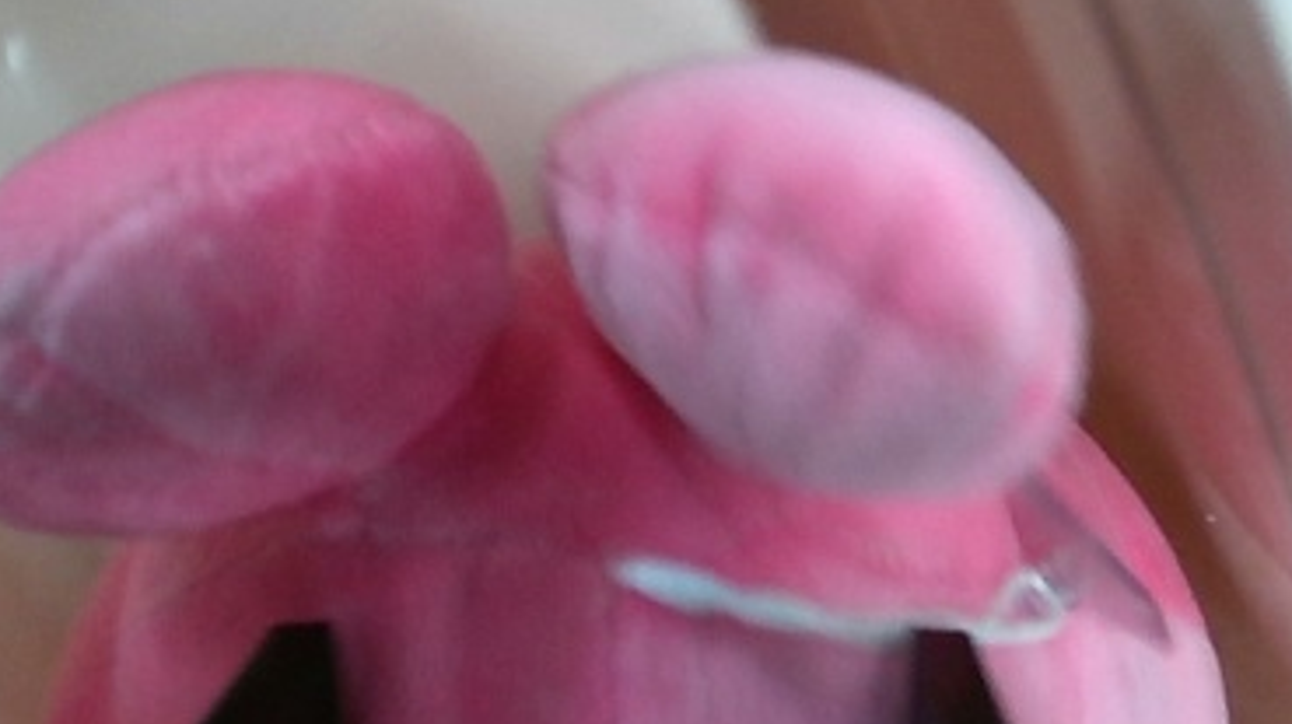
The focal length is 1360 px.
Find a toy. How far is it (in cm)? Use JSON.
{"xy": [624, 494], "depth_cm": 15.4}
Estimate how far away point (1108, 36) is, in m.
0.278
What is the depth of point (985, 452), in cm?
14.2
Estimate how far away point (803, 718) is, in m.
0.152
